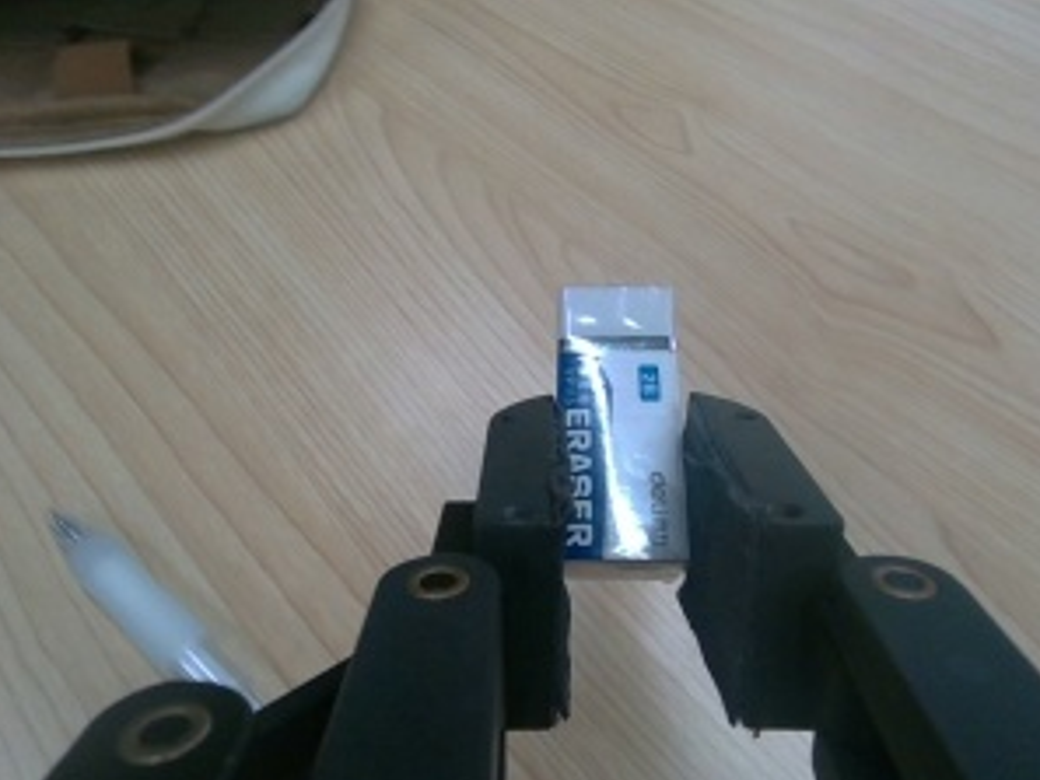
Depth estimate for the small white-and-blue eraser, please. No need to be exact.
Relative to the camera, the small white-and-blue eraser sits at a depth of 4 in.
